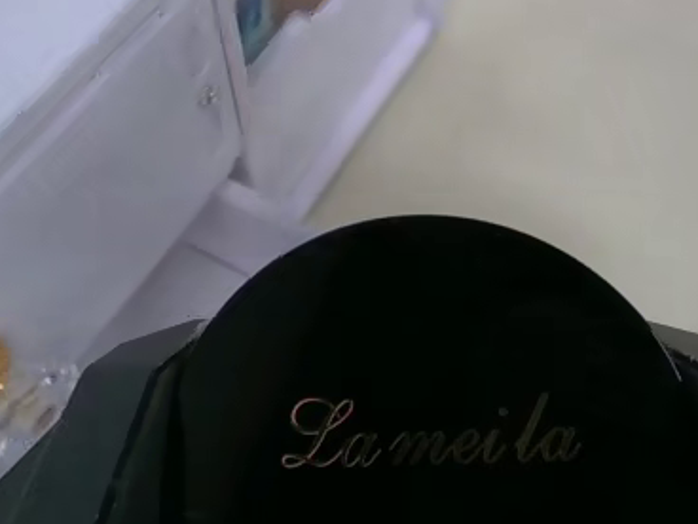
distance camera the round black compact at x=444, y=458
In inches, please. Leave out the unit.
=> 2.7
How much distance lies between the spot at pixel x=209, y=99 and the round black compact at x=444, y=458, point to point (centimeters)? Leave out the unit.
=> 9.6
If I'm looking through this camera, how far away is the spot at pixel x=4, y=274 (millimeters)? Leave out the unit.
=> 114
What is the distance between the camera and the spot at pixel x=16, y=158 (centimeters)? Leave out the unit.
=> 10.8
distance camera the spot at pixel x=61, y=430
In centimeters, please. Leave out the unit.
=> 6.5
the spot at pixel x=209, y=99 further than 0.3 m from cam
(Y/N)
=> N
